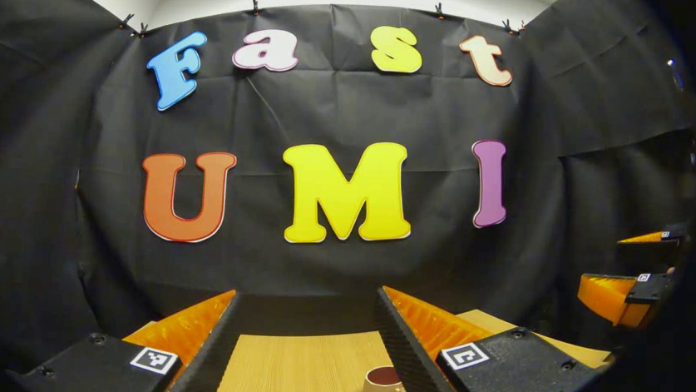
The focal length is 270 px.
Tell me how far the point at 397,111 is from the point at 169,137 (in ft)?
2.247

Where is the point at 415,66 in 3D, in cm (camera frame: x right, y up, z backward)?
(22.9, 46.0, -74.2)

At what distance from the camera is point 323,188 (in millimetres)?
689

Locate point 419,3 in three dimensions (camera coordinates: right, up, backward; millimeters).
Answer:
(342, 903, -816)

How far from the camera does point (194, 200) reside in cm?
64.6

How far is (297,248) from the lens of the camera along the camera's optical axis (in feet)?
2.209

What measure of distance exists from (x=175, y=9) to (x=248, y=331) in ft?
4.998

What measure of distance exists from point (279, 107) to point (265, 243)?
0.426m

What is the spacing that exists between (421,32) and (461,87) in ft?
0.921

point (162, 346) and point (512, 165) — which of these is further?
point (512, 165)

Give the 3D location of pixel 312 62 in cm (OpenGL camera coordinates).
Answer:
(-9.8, 46.8, -71.9)

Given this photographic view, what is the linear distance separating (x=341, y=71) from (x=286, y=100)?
201 millimetres

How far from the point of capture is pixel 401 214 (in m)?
0.706

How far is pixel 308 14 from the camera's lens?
72.9 cm

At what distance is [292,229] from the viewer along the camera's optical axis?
26.53 inches

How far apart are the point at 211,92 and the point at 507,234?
1041mm

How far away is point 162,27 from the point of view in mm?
631

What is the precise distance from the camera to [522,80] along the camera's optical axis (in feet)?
2.471

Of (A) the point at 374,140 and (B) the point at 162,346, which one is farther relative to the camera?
(A) the point at 374,140

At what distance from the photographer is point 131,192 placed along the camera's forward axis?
610 mm

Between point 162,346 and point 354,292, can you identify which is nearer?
point 162,346
